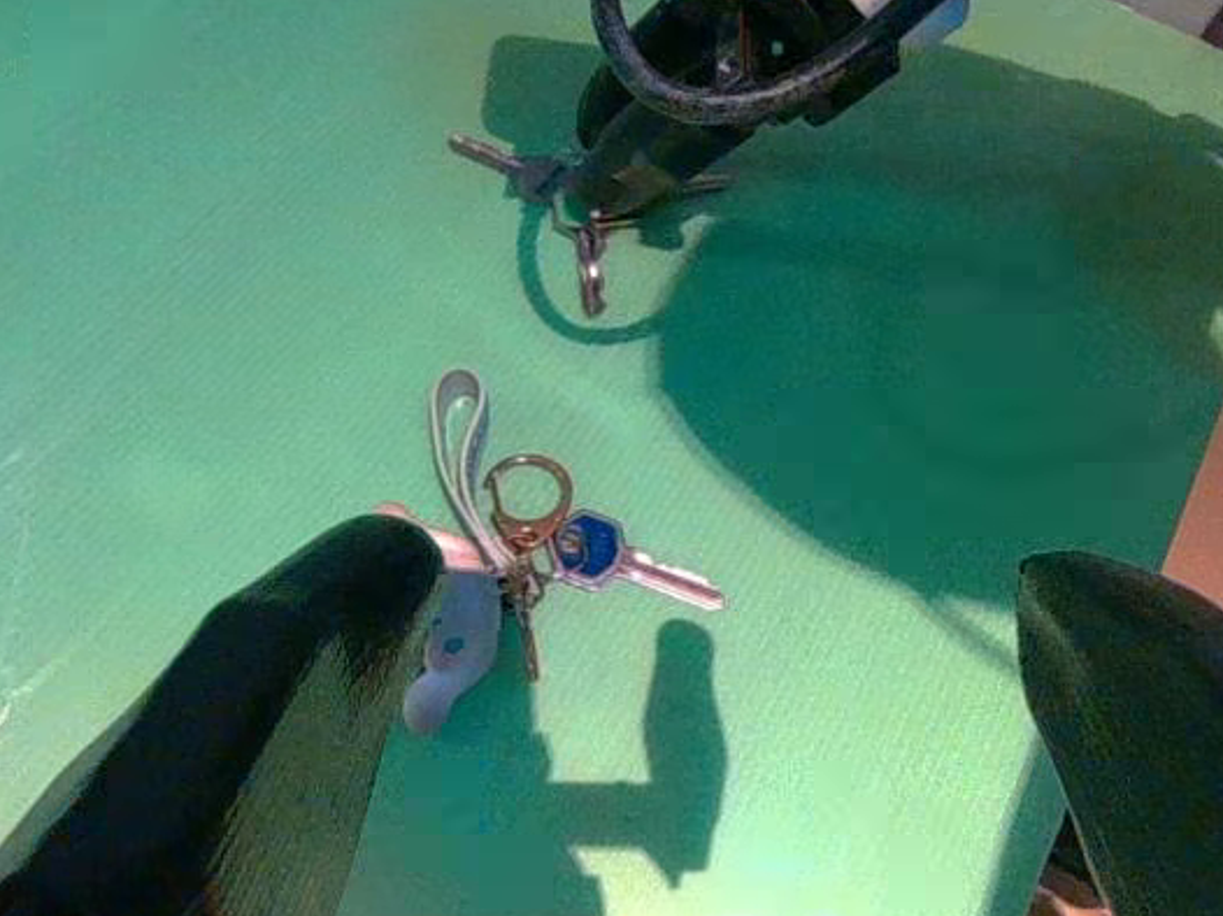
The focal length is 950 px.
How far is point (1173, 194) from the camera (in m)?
0.311
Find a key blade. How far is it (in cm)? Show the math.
Pixel: (687, 587)
Edges: (622, 561), (724, 602)
Size in pixels = √((724 − 622)² + (602 − 561)²) = 110 px
Real size ≈ 2.7 cm
Depth = focal length × real size / size in pixels = 950 × 2.7 / 110 = 23.3 cm
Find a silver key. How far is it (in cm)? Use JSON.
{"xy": [594, 556], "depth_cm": 23.9}
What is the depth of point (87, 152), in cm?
28.7
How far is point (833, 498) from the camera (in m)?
0.252
